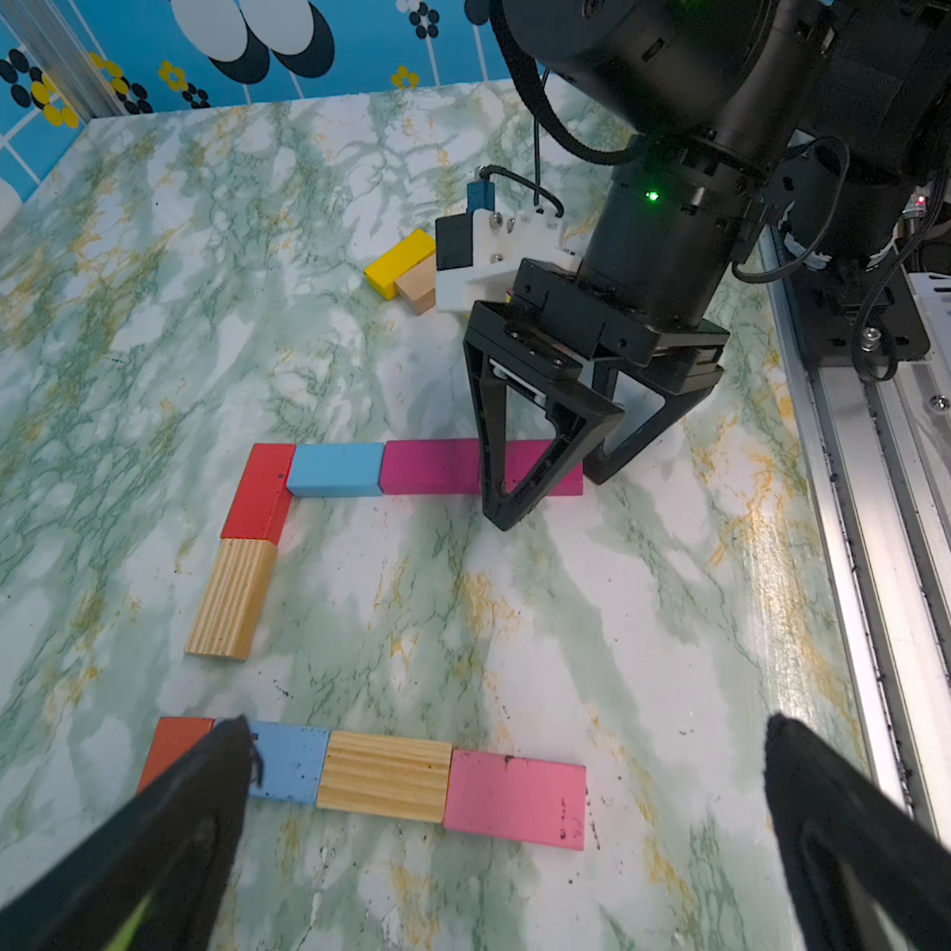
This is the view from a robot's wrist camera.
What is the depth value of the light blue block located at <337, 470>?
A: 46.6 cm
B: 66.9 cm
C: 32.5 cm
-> C
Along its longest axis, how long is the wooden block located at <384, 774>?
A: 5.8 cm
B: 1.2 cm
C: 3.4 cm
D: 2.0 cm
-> A
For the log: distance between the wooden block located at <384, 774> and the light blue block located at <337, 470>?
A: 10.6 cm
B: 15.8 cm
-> B
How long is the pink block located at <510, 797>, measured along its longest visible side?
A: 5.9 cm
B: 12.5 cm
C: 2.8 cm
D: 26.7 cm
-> A
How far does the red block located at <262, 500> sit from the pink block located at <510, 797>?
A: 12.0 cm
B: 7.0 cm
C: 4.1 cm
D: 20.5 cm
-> D
